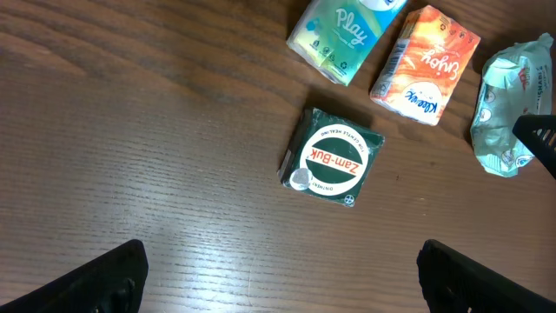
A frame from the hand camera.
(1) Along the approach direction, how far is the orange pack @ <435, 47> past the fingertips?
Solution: 0.15 metres more.
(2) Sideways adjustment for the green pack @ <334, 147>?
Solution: My estimate is 0.04 metres right.
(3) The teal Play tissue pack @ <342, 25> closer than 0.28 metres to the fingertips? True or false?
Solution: true
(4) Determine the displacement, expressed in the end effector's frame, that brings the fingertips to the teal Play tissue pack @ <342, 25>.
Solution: Move the gripper 0.04 metres right, 0.07 metres up and 0.13 metres forward.
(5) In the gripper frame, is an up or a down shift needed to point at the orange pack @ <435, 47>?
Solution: For pointing at the orange pack @ <435, 47>, the required vertical shift in the gripper's own frame is up.
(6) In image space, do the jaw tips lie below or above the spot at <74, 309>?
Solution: In the 2D image, the jaw tips are above the spot at <74, 309>.
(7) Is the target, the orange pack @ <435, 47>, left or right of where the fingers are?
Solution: Right, as far as I can tell.
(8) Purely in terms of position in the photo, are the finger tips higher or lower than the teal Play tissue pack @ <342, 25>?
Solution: In the photo, the finger tips appear lower than the teal Play tissue pack @ <342, 25>.
